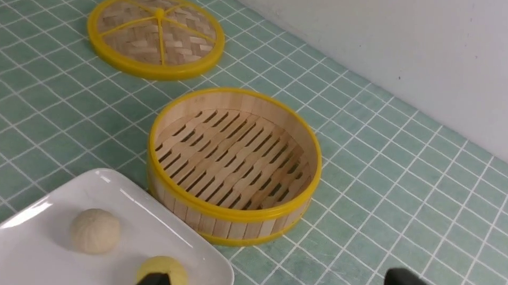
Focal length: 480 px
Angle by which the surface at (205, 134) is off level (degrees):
1
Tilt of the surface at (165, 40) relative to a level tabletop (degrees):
9
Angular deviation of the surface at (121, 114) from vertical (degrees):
90
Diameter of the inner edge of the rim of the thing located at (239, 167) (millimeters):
217
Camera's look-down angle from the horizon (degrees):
43
